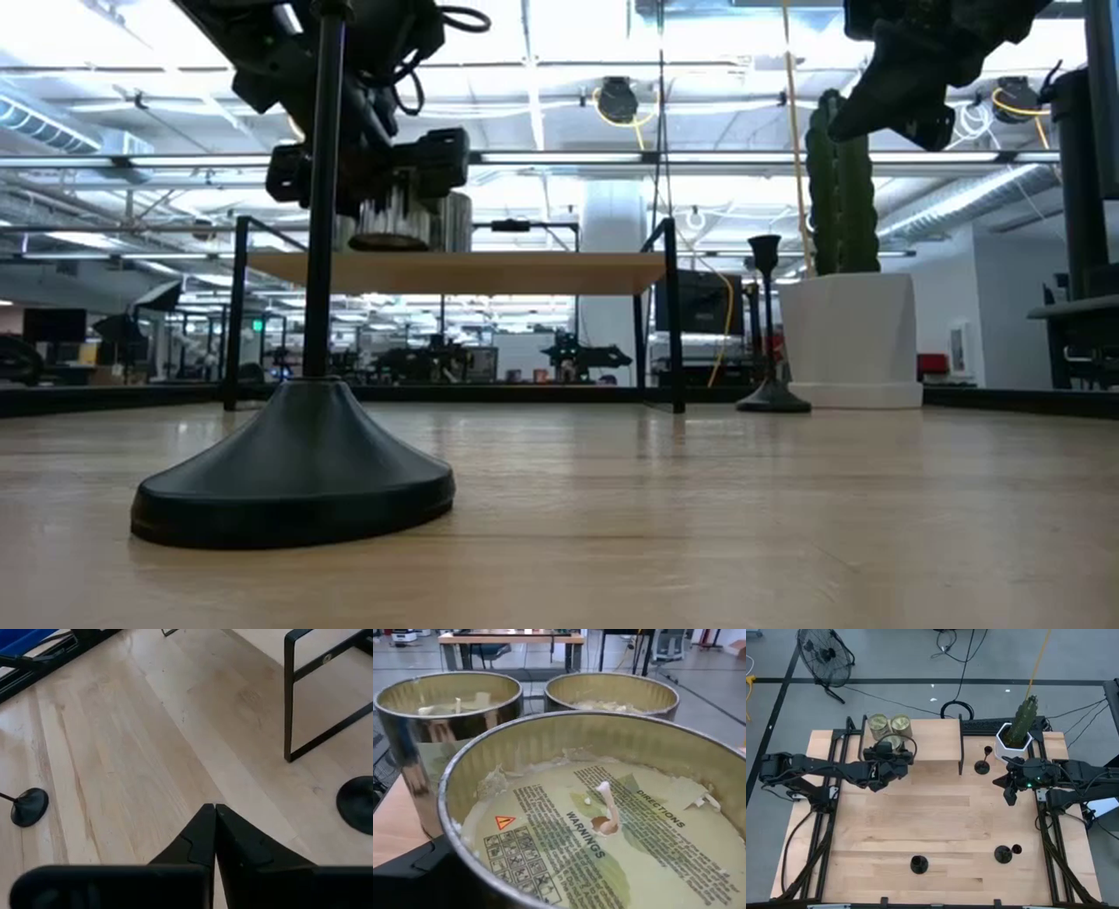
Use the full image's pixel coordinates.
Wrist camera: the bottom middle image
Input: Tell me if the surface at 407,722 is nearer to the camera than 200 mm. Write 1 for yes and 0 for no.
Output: 1
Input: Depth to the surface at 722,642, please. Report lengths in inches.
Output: I'd estimate 210.7 in.
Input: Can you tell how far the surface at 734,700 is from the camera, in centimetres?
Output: I'd estimate 320.1 cm.
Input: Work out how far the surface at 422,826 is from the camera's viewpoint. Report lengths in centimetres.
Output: The camera is 16.7 cm from the surface at 422,826.
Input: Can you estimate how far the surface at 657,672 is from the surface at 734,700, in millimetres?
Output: Approximately 1271 mm.
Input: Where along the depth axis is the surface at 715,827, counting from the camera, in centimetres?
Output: Roughly 8.3 cm from the viewpoint.
